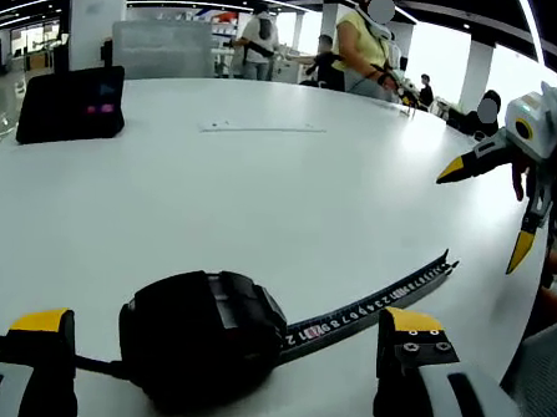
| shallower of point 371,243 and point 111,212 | point 111,212 |
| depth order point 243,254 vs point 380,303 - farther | point 243,254 |
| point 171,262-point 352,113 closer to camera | point 171,262 |
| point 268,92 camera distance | 0.925 metres |
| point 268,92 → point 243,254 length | 0.826 metres |
